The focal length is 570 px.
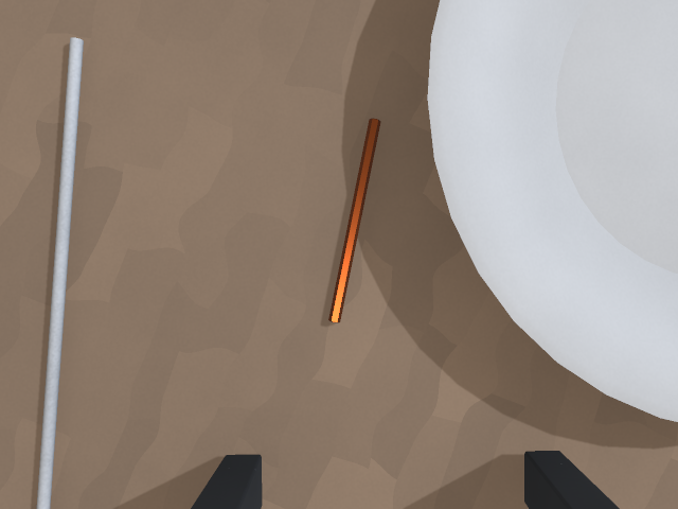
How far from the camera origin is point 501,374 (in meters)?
0.15

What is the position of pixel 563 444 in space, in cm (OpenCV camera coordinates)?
(5.9, 5.0, 14.9)

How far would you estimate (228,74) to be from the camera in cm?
14.7

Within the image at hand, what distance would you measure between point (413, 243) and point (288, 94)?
5.0 centimetres

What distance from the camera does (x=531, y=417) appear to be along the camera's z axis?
0.488ft

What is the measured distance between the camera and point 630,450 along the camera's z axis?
5.86 inches

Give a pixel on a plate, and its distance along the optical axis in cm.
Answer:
(637, 192), 14.3 cm

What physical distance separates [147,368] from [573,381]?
112mm

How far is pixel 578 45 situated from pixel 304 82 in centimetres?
7.1

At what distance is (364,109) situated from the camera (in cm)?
14.7

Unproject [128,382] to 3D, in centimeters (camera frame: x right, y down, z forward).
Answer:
(-5.4, 3.3, 14.8)

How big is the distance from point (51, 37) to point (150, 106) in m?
0.03

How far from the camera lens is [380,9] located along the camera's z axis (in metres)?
0.15

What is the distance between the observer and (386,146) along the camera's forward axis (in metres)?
0.15

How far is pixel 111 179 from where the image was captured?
5.79 inches
